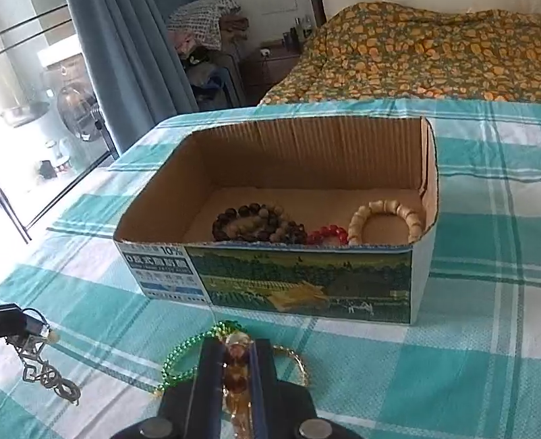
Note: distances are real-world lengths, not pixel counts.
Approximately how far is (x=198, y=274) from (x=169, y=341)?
0.071m

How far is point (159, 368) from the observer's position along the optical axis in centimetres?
33.2

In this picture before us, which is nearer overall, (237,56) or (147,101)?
(147,101)

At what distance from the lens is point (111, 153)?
209.8cm

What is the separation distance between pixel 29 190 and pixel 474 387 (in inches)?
130.94

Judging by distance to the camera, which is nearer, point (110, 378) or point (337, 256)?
point (337, 256)

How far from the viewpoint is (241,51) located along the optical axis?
2.497 meters

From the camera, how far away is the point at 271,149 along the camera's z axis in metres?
0.487

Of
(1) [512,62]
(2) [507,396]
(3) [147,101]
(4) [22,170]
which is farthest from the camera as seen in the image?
(4) [22,170]

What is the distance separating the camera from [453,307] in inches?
12.45

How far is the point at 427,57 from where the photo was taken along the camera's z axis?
1.686 metres

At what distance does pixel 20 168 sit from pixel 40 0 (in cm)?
133.3

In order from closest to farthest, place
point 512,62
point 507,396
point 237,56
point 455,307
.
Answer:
1. point 507,396
2. point 455,307
3. point 512,62
4. point 237,56

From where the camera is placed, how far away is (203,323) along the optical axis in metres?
0.368

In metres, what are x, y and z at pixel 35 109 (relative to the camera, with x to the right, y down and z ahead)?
(-1.736, -0.854, 2.587)

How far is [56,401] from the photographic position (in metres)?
0.316

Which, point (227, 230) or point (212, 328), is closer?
point (212, 328)

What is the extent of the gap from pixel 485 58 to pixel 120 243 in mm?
1846

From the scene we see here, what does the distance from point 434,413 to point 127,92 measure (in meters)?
1.904

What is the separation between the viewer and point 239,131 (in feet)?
1.584

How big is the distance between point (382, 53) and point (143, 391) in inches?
73.59

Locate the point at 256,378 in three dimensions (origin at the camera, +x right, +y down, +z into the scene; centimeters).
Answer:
(-0.3, 4.1, 9.9)

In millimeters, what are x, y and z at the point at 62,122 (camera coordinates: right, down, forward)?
(-1484, -723, 2602)
